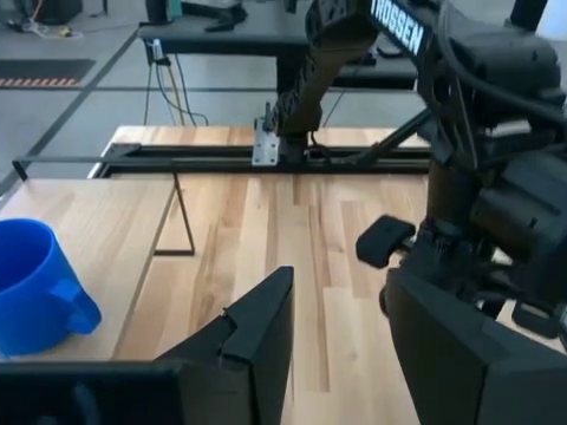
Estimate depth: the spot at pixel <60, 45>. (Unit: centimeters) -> 332.8
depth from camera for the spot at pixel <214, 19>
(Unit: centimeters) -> 102.0
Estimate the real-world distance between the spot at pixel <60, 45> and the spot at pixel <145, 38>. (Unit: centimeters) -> 298.5
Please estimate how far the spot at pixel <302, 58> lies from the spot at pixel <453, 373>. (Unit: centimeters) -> 100.0
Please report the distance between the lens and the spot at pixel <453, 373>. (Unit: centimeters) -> 6.6
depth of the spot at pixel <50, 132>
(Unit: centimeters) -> 236.5
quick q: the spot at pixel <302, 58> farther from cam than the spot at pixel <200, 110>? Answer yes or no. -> no
